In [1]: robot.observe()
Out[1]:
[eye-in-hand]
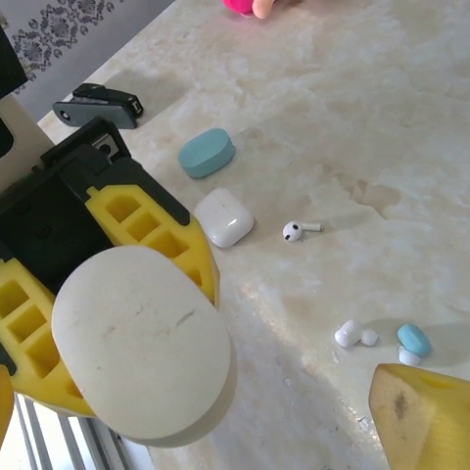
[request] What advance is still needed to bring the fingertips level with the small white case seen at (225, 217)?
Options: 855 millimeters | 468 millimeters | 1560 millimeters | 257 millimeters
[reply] 257 millimeters
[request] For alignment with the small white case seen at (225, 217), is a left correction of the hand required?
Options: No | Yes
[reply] No
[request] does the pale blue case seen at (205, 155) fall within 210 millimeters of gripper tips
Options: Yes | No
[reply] No
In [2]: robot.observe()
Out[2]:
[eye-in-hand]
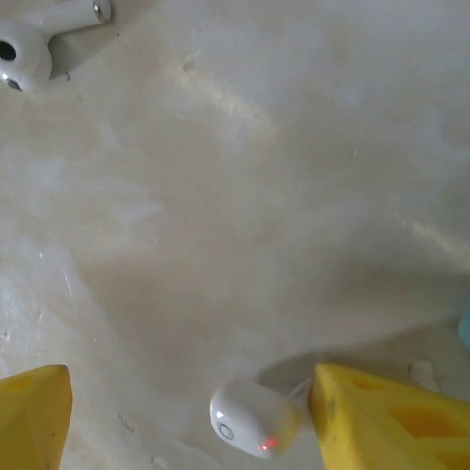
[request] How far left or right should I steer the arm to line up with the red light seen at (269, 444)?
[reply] Right: 18 millimeters
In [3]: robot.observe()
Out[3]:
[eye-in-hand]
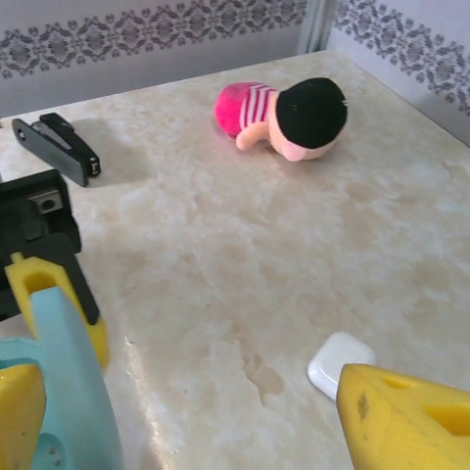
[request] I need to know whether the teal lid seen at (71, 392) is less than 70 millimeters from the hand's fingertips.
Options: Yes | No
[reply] Yes
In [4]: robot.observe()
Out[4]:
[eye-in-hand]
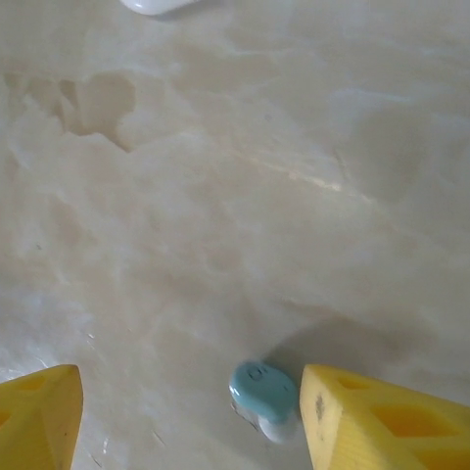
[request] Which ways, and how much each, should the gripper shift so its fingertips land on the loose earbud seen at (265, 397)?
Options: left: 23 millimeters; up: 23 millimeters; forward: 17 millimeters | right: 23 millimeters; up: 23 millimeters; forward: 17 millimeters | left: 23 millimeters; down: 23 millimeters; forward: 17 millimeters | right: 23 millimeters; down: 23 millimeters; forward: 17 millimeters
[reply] right: 23 millimeters; down: 23 millimeters; forward: 17 millimeters
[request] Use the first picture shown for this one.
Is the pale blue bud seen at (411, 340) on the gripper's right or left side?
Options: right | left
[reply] right
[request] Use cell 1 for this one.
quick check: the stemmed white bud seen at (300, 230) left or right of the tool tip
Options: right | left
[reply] right
